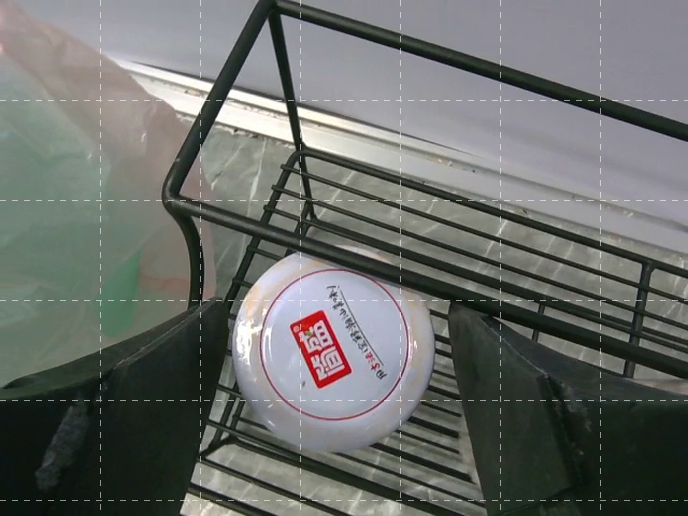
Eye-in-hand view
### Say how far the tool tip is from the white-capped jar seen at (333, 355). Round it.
The fingertips are 3 cm from the white-capped jar seen at (333, 355).

